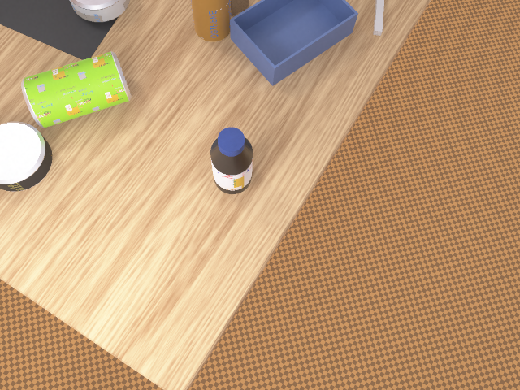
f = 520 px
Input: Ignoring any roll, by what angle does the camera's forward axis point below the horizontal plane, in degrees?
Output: 70 degrees
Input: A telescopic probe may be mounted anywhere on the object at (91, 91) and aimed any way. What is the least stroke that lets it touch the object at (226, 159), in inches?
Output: 5.6 inches
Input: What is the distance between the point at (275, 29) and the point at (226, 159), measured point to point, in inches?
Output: 10.5 inches
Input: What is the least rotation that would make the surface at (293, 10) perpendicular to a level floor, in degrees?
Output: 90 degrees
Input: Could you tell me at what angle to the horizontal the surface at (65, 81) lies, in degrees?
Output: 10 degrees
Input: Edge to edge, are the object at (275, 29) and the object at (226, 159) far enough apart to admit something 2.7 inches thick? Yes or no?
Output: yes
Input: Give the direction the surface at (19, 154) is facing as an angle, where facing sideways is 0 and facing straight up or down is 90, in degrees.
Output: 90 degrees
